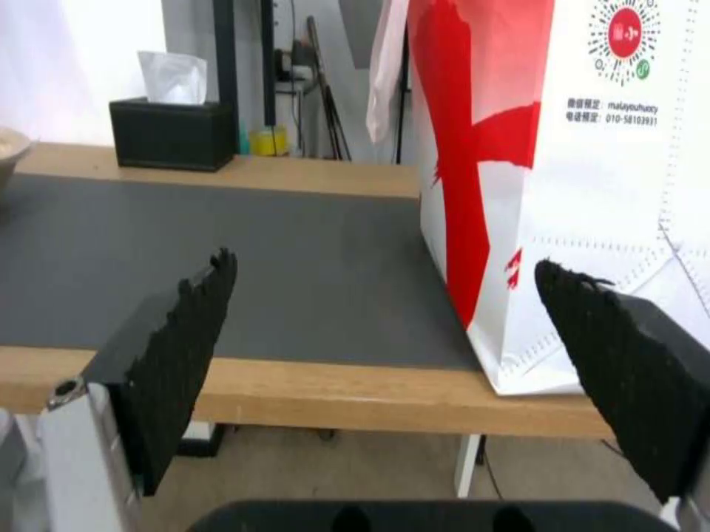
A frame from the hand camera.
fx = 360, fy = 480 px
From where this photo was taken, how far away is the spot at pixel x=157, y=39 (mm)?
780 mm.
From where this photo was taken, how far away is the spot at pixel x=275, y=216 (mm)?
546 mm.
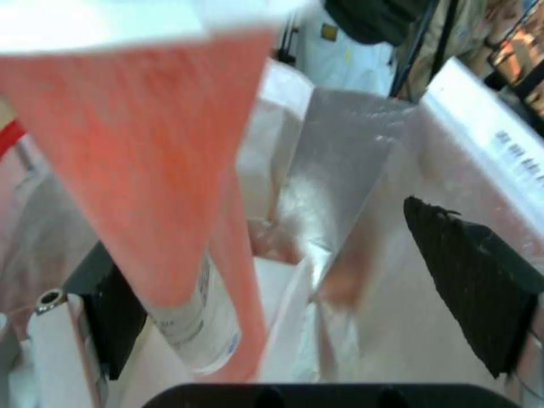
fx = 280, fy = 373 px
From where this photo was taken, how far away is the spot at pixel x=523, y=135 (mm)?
203 mm.
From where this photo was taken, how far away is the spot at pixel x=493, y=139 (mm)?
215 mm.
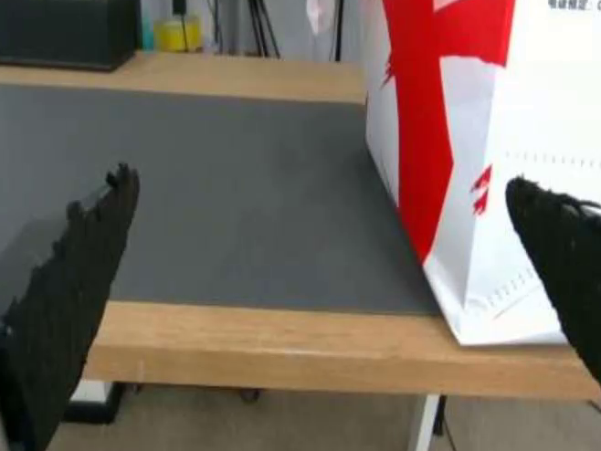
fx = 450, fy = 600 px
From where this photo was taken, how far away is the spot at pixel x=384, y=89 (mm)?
314 mm.
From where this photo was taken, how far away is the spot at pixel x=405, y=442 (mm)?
1352 mm.
